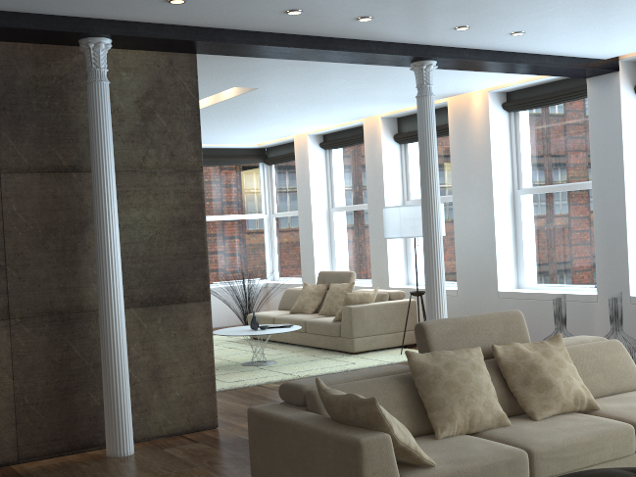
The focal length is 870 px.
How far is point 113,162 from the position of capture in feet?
19.7

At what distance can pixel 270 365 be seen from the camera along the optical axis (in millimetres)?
9648

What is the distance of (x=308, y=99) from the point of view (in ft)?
32.6

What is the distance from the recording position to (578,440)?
174 inches

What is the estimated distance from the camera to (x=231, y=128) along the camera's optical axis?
1215 centimetres

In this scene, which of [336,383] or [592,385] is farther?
[592,385]

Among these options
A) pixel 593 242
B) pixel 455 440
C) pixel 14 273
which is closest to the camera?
pixel 455 440

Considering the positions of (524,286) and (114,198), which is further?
(524,286)

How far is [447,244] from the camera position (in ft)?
37.5

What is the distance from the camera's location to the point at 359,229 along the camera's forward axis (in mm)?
13032

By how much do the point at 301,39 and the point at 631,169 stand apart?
3.95 m

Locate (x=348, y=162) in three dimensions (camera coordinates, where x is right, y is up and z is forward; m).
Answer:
(0.46, 1.16, 13.24)

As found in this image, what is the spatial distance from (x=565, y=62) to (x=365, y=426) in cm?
551

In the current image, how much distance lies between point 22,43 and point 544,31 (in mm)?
4079

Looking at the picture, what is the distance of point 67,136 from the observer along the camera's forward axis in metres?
6.10

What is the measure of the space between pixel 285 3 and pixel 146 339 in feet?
8.56

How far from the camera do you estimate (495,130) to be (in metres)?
10.3

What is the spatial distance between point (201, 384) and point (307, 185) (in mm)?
7222

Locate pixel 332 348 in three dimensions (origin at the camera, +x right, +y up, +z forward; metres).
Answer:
(0.18, -1.33, 10.55)

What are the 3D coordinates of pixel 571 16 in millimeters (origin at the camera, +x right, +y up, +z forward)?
(1908, 1675, 6686)

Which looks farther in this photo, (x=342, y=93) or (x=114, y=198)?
(x=342, y=93)

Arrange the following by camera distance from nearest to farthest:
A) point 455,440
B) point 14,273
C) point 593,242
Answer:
point 455,440, point 14,273, point 593,242

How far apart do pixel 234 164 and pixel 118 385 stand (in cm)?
910
